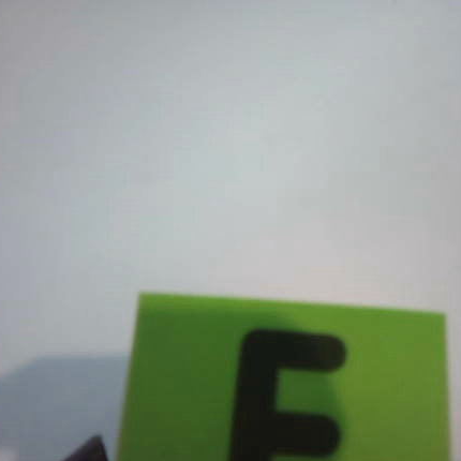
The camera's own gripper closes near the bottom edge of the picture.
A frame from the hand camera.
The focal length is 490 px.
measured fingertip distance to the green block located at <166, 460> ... 29 millimetres.
